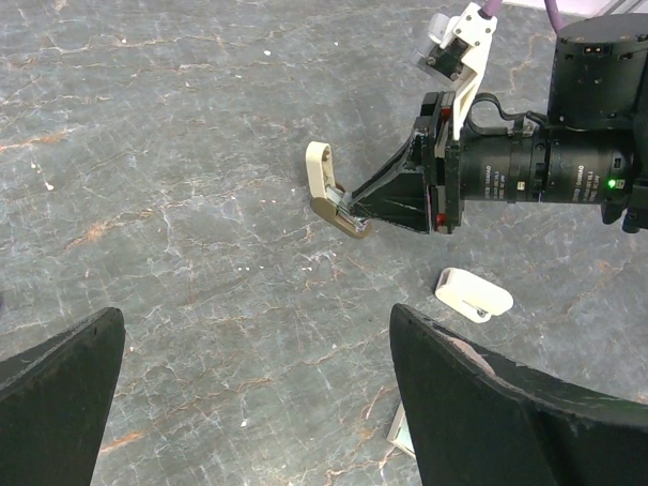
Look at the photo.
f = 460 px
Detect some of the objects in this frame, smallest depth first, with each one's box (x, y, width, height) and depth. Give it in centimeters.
white plastic part: [414, 2, 83, 138], 28.0 cm
white plastic part: [305, 141, 31, 57], 40.5 cm
white plastic part: [435, 268, 78, 55], 43.7 cm

